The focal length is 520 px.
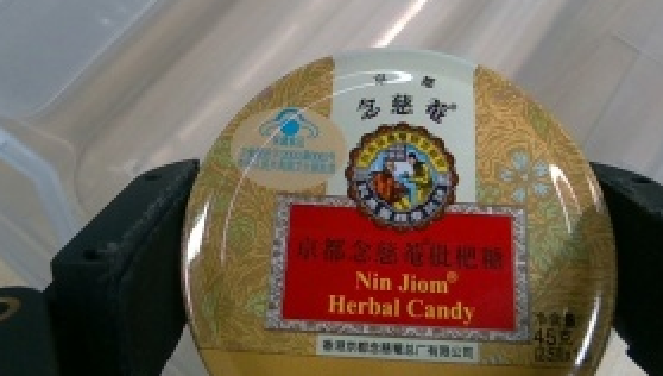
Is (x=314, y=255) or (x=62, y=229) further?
(x=62, y=229)

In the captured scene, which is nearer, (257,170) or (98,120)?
(257,170)

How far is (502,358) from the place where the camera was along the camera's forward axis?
0.245ft

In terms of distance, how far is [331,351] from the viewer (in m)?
0.075

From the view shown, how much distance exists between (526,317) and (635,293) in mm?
20

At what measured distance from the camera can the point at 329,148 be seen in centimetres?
8.0

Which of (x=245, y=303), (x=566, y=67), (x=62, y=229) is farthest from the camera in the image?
(x=566, y=67)

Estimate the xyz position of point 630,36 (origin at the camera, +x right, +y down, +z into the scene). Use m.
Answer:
(0.145, -0.073, 0.242)

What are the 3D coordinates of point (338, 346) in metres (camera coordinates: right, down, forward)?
(0.001, 0.023, 0.076)

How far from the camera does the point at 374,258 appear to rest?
7.7 centimetres

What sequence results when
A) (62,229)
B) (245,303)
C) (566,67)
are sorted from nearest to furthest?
(245,303) < (62,229) < (566,67)

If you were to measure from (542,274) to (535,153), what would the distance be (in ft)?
0.061

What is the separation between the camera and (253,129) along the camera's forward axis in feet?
0.268

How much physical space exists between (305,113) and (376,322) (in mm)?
34

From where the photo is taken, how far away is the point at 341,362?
7.5 centimetres

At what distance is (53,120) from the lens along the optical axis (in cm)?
23.2

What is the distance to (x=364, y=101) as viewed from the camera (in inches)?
3.21

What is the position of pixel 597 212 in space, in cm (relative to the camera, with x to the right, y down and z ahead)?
(4.1, 0.4, 7.8)

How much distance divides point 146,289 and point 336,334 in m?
0.028

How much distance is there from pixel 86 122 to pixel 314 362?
19.7 cm

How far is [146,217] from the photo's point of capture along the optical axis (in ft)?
0.248

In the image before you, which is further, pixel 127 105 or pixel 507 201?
pixel 127 105
